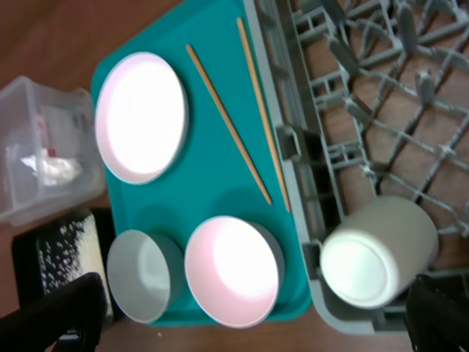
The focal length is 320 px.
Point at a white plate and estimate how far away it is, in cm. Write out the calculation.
Position in the image: (142, 110)
Endpoints: (141, 53), (141, 183)
Apparent span = 183 - 53 = 130 px
True span ~ 18.4 cm
Depth = focal length * true span / apparent span = 320 * 18.4 / 130 = 45.3 cm
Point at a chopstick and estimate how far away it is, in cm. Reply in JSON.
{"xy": [190, 48], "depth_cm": 42.6}
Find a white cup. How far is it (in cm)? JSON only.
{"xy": [380, 248], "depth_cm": 20.4}
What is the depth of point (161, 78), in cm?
44.2
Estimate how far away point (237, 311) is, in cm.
35.9
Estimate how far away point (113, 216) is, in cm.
49.2
